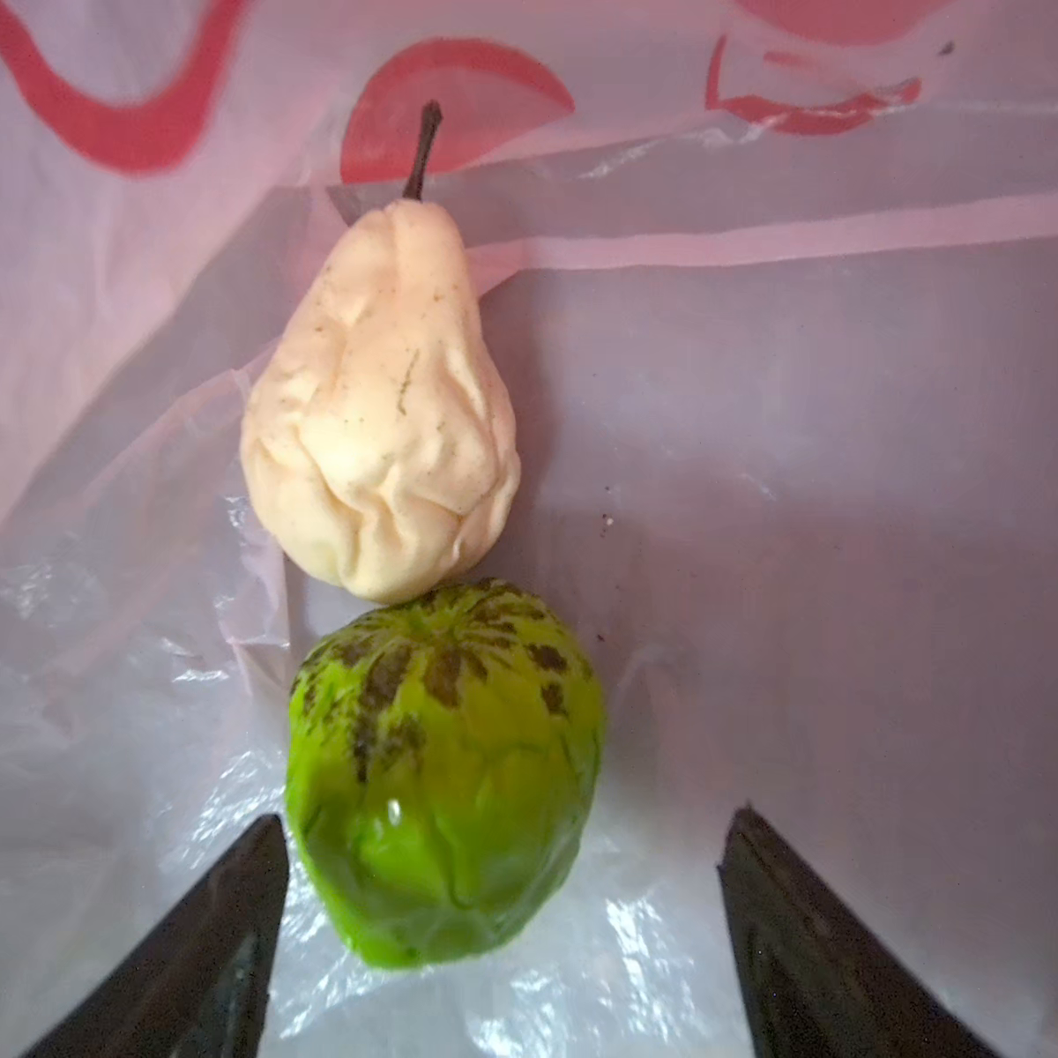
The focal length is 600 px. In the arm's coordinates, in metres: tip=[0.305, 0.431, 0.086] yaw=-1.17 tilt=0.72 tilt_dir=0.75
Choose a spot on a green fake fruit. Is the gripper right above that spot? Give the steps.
Green fake fruit: at (446, 699)
Spot straight below the gripper: (506, 835)
Gap right in the image ≈ -0.011 m
Gap up in the image ≈ 0.022 m
Image right, in the arm's axes = (cos(yaw), sin(yaw)) = (cos(-1.17), sin(-1.17)) = (0.390, -0.921)
Image up, in the arm's axes = (-sin(yaw), cos(yaw)) = (0.921, 0.390)
Move = gap right · image right + gap up · image up = -0.011 · (0.390, -0.921) + 0.022 · (0.921, 0.390) = (0.016, 0.019) m
New position = tip + move = (0.305, 0.431) + (0.016, 0.019) = (0.321, 0.450) m
Length of the move = √(0.016² + 0.019²) = 0.025 m
Lined up (within 0.02 m)? 0.025 ≥ 0.02, so no
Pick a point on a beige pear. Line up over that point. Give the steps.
Beige pear: at (381, 460)
Spot straight below the gripper: (506, 835)
Gap right in the image ≈ -0.027 m
Gap up in the image ≈ 0.067 m
Image right, in the arm's axes = (cos(yaw), sin(yaw)) = (cos(-1.17), sin(-1.17)) = (0.390, -0.921)
Image up, in the arm's axes = (-sin(yaw), cos(yaw)) = (0.921, 0.390)
Move = gap right · image right + gap up · image up = -0.027 · (0.390, -0.921) + 0.067 · (0.921, 0.390) = (0.051, 0.051) m
New position = tip + move = (0.305, 0.431) + (0.051, 0.051) = (0.356, 0.482) m
Length of the move = √(0.051² + 0.051²) = 0.072 m
Lined up to begin with (within 0.02 m)? 0.072 ≥ 0.02, so no
